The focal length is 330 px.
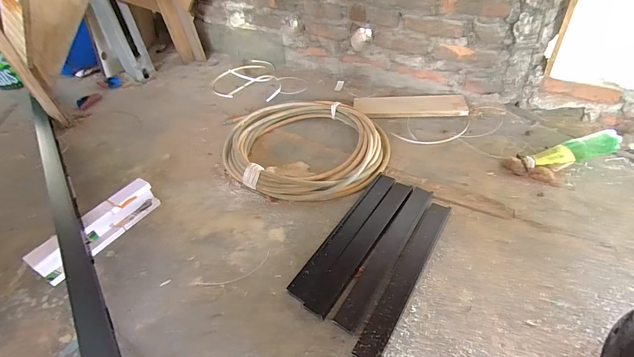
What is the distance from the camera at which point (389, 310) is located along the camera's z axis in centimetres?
59.0

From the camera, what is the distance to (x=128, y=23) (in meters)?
1.208

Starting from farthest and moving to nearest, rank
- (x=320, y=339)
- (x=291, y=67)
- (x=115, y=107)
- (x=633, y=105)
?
(x=291, y=67), (x=115, y=107), (x=633, y=105), (x=320, y=339)

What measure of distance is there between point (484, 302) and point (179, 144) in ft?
2.928

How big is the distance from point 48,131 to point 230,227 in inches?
27.92

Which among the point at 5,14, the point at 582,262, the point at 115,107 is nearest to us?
the point at 582,262

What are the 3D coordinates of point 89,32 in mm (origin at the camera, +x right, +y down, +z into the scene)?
(-816, -523, 1172)

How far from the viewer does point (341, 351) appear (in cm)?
55.7

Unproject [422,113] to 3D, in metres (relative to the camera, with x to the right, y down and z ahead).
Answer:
(0.336, -0.207, 1.037)

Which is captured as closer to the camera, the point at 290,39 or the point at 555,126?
the point at 555,126

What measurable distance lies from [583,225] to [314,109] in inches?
29.15

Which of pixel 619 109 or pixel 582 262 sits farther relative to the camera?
pixel 619 109

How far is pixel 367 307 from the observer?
59.0 cm

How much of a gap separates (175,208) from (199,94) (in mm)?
570

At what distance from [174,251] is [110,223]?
0.546ft

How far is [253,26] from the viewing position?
135.4cm

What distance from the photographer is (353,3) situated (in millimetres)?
1094

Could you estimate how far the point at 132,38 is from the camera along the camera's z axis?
1.239 m

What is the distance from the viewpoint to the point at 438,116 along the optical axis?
3.357 ft

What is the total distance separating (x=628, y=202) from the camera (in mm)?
727

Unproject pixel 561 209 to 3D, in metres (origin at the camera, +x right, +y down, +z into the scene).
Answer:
(0.543, 0.070, 0.723)

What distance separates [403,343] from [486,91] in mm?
839

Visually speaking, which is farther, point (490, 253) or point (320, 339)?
point (490, 253)
